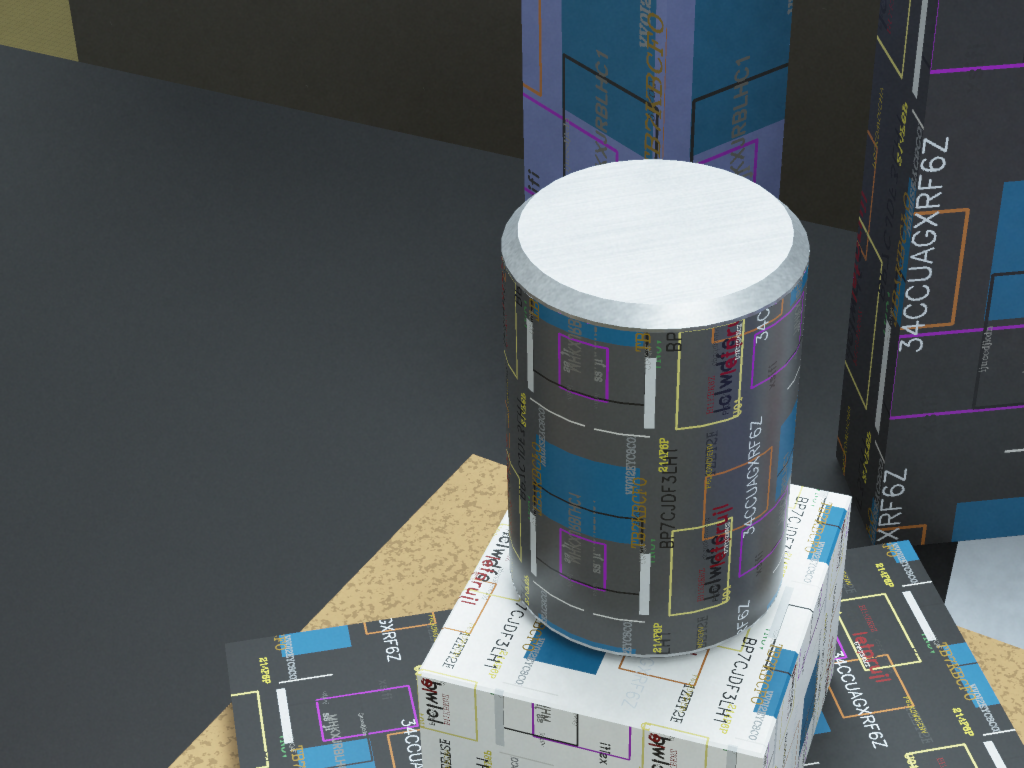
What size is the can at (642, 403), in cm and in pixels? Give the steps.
Physical span ~ 12.6 cm
Opposite edges: (622, 655), (662, 160)
Span in pixels = sqrt((662 - 622)**2 + (655 - 160)**2) = 497 px
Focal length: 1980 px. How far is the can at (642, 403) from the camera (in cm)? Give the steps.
Depth = focal length * physical span / span in pixels = 1980 * 12.6 / 497 = 50.2 cm
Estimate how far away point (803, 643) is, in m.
0.520
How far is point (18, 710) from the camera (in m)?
0.706
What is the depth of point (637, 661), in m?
0.512
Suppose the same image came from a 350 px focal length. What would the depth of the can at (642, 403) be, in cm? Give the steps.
Depth = focal length * physical span / span in pixels = 350 * 12.6 / 497 = 8.9 cm
